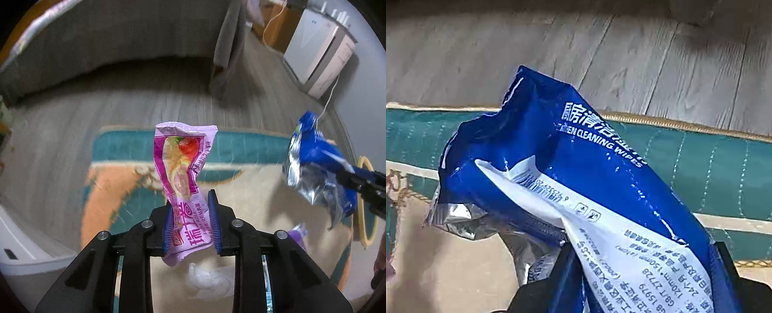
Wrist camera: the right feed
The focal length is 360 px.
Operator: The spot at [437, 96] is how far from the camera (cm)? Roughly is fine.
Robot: about 70 centimetres
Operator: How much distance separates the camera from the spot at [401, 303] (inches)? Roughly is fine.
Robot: about 10 inches
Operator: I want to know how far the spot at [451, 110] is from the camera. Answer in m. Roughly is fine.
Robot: about 0.31 metres
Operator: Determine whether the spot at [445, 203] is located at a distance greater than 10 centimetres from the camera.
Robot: yep
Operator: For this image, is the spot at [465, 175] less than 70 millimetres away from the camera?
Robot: nope
